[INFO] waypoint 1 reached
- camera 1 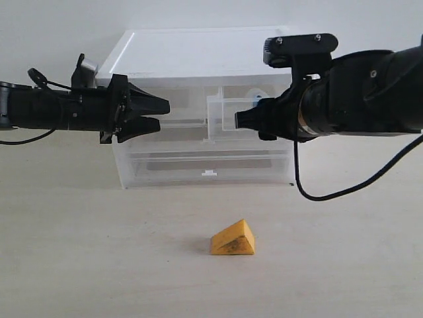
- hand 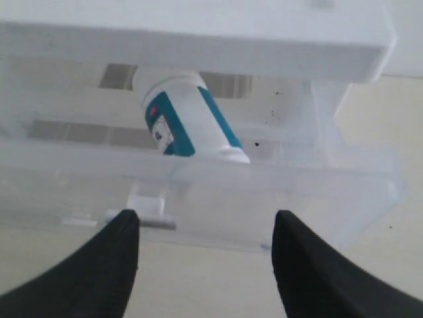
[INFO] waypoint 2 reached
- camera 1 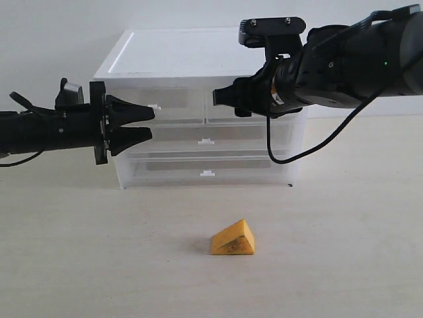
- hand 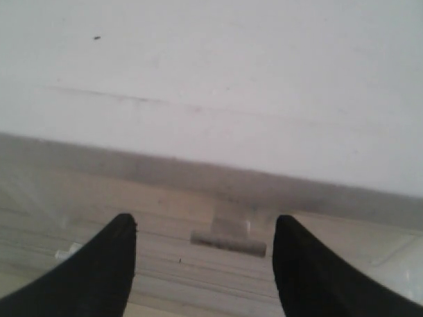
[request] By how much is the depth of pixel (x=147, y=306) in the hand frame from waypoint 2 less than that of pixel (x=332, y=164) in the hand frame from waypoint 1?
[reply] 6cm
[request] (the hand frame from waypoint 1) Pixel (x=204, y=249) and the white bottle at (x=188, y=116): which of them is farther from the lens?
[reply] Pixel (x=204, y=249)
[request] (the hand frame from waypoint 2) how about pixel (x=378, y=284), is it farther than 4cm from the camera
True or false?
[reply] True
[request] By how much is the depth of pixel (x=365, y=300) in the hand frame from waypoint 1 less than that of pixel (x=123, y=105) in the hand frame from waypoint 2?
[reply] 4cm
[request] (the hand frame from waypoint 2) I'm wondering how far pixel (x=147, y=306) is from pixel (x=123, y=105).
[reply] About 24cm
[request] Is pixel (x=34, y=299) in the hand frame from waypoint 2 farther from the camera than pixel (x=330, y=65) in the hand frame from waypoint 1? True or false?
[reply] False
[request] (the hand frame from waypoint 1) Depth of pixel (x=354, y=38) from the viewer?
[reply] About 12cm
